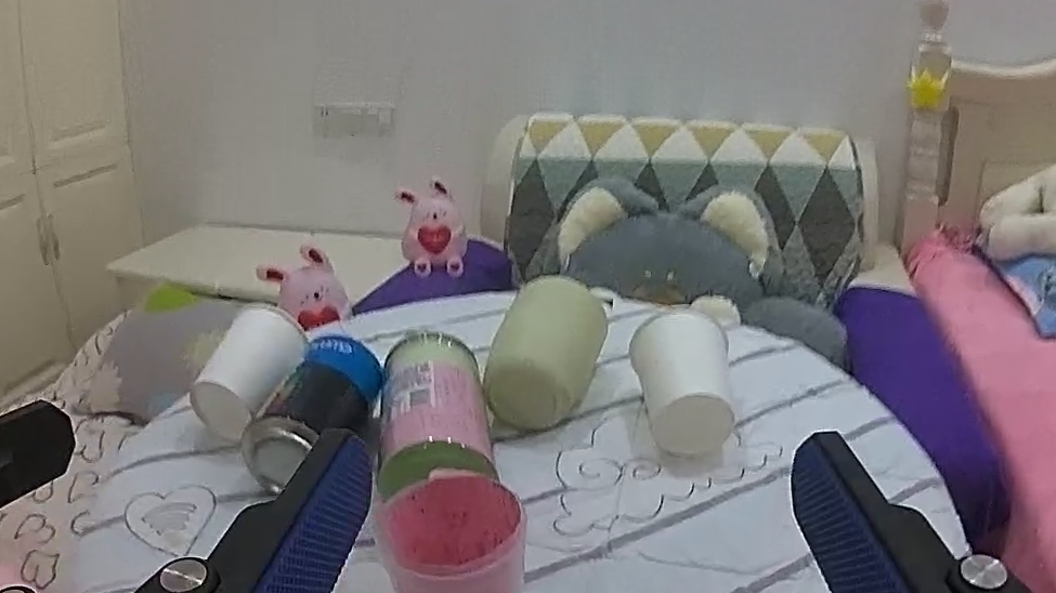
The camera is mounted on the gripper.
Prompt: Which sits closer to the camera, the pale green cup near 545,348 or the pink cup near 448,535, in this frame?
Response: The pink cup.

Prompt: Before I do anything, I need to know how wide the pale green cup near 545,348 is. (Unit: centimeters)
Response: Approximately 7.3 centimeters.

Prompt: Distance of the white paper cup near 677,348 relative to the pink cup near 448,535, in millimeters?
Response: Approximately 212 millimeters.

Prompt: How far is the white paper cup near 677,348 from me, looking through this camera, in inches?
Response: Approximately 17.1 inches.

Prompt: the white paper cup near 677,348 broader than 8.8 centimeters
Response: No.

